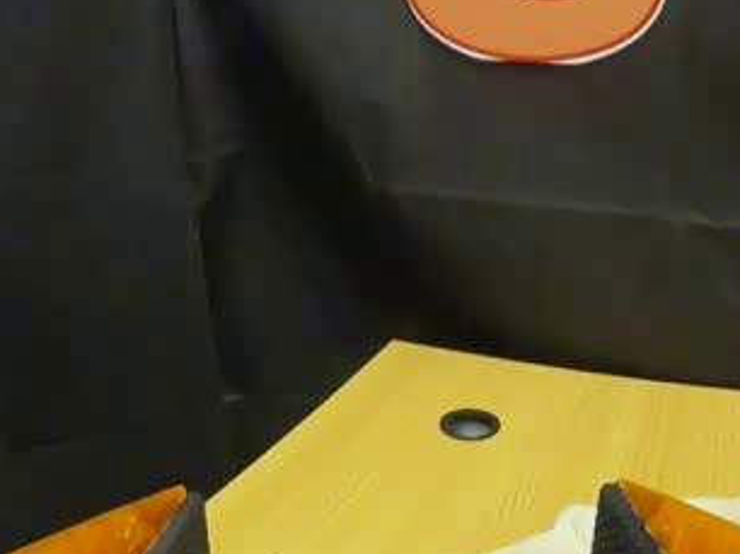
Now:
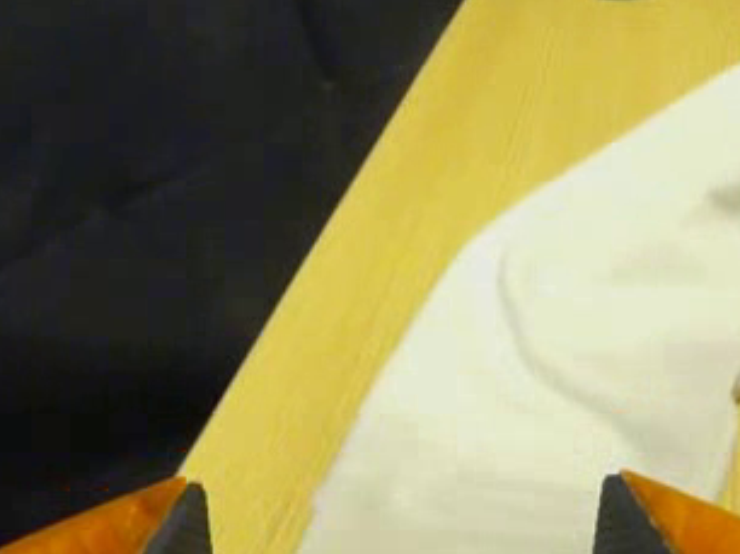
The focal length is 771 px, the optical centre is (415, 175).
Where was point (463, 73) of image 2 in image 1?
[259, 483]
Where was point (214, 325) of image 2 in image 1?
out of view
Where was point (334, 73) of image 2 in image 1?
[233, 386]
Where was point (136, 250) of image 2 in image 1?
[14, 486]
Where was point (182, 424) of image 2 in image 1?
out of view
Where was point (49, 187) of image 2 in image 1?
out of view
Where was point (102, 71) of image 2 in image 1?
[23, 342]
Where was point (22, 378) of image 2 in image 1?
out of view
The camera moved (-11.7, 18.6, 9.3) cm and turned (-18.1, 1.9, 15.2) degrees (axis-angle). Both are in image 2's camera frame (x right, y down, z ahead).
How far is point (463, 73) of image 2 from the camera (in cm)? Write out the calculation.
Match in image 1: (259, 483)
Lens distortion: too large to triangulate
Estimated depth ≈ 49.8 cm
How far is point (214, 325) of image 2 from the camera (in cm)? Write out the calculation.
Match in image 1: out of view, so can't triangulate
Estimated depth ≈ 81.7 cm
